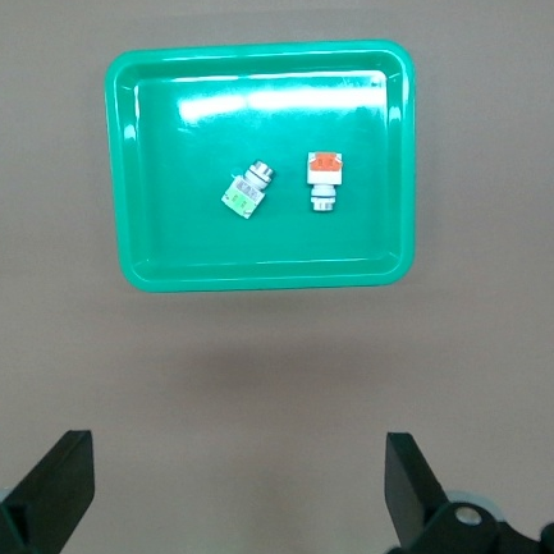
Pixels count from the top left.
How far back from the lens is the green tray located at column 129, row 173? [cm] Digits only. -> 55.2
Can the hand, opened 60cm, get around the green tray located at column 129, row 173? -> Yes.
